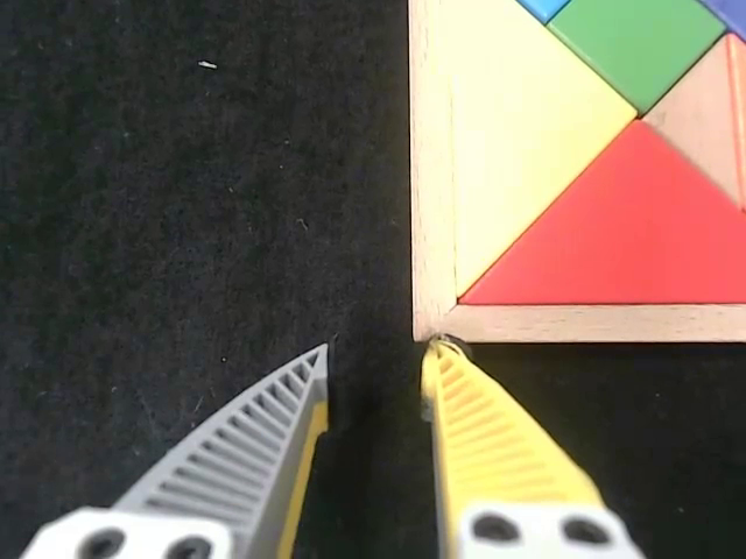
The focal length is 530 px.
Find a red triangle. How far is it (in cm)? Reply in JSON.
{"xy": [641, 232], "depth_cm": 13.6}
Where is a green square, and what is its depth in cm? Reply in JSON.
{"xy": [641, 43], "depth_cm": 14.3}
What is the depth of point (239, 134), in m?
0.144
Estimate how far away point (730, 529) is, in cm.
13.2
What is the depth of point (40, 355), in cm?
13.7
